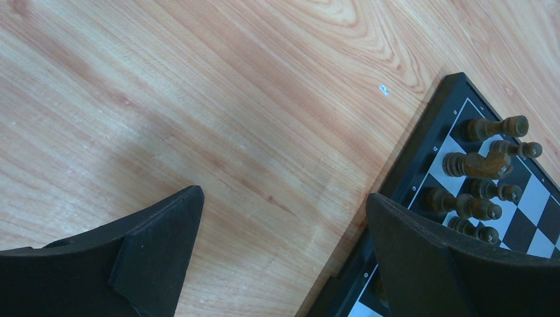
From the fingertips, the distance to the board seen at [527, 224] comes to 21.8 centimetres.
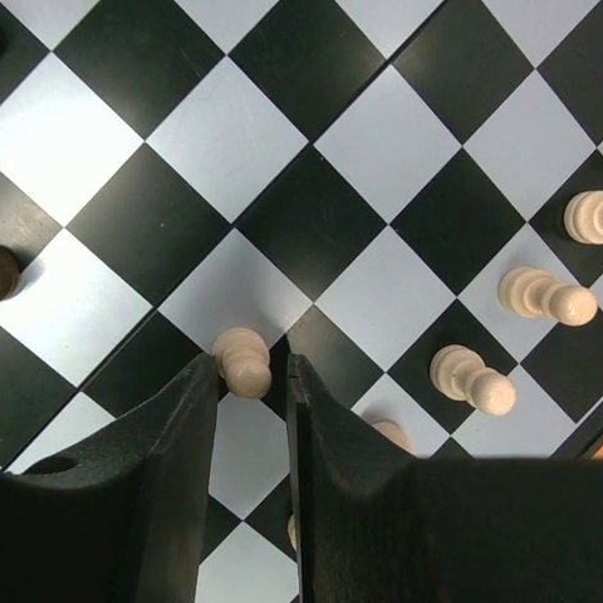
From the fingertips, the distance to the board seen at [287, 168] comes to 5.6 centimetres.
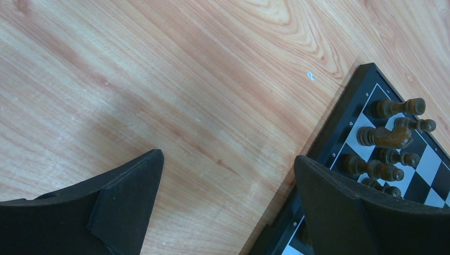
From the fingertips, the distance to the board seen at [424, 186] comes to 22.0 centimetres.
